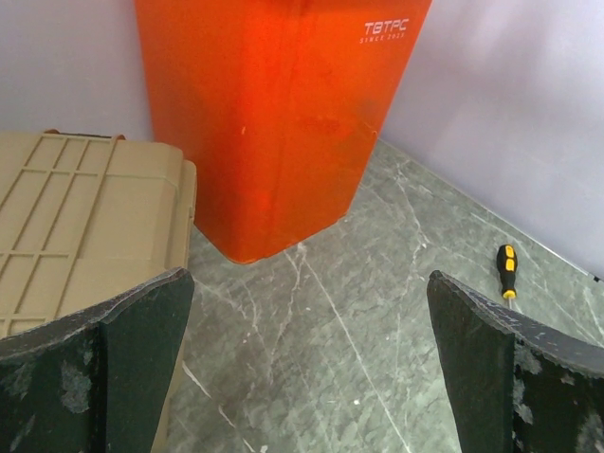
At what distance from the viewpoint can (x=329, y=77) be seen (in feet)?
1.369

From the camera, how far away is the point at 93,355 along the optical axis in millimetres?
89

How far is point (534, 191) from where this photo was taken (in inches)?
29.18

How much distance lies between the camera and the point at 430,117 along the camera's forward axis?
837mm

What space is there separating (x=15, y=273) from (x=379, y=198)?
579 mm

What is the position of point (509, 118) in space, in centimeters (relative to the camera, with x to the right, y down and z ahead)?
(37.8, -19.6, 72.3)

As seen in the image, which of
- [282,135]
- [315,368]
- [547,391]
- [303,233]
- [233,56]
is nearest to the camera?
[547,391]

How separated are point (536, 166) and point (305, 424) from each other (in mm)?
606

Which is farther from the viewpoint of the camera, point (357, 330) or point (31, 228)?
point (357, 330)

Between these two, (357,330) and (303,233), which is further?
(303,233)

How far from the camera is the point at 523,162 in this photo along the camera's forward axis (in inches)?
28.87

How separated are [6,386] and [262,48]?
340 millimetres

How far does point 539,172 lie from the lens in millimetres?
722

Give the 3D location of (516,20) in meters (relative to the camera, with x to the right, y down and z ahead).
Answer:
(0.355, -0.342, 0.654)

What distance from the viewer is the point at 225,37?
1.225ft

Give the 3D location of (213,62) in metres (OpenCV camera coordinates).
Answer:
(-0.085, -0.160, 0.402)

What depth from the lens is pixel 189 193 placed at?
37.1cm

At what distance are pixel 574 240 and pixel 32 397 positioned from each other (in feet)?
2.789

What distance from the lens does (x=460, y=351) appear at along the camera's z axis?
11.1 cm

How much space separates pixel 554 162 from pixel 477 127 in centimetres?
15.3

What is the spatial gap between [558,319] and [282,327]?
1.368 ft

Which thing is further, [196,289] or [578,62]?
[578,62]

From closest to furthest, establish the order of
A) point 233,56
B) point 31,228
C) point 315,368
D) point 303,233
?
point 31,228 < point 233,56 < point 315,368 < point 303,233
